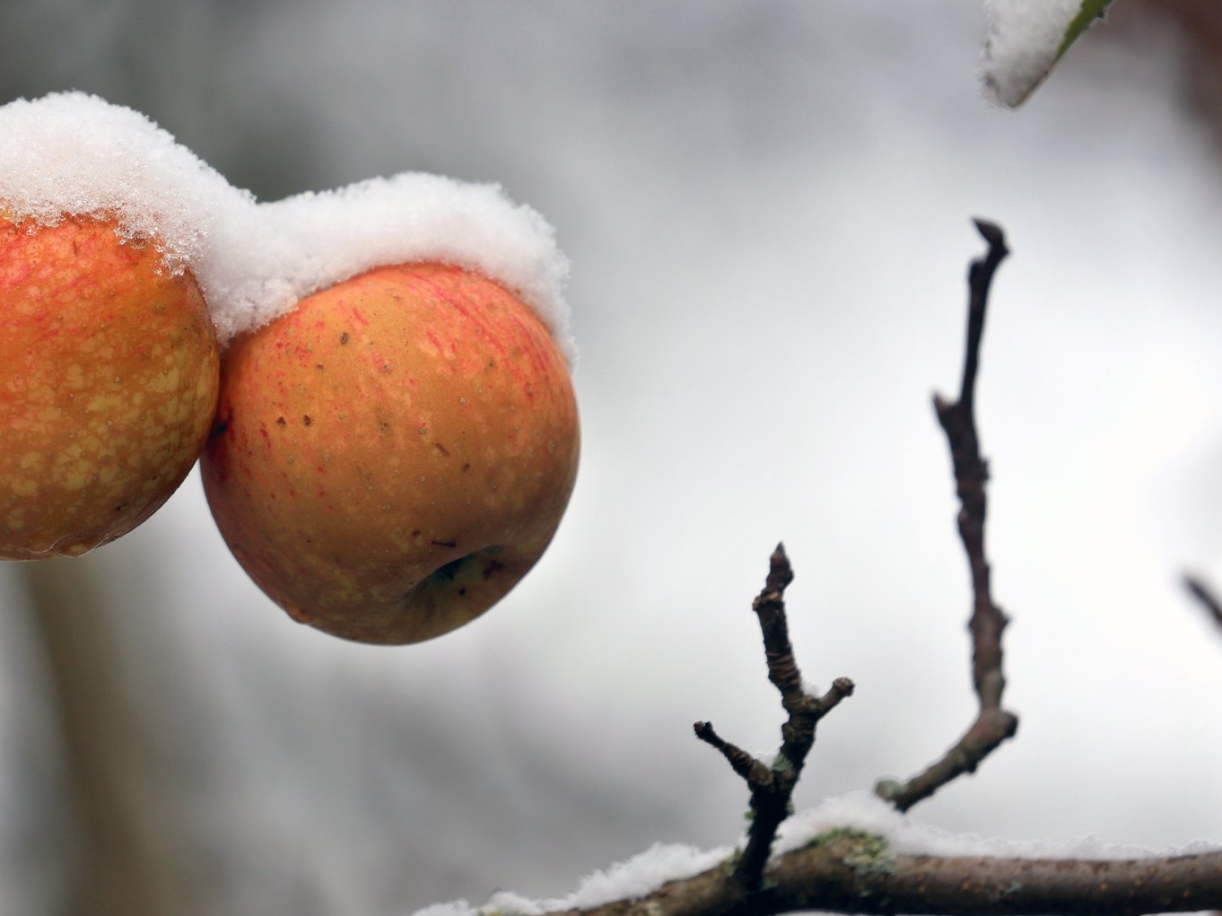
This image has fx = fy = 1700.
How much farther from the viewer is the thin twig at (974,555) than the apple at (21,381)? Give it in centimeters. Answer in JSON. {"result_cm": 6.4}
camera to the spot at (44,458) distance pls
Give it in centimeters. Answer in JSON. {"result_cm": 29.0}
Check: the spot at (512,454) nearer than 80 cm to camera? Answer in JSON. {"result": true}
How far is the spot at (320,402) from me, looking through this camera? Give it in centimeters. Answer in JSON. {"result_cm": 31.3}
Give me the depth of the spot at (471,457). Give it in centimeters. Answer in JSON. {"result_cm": 31.4}
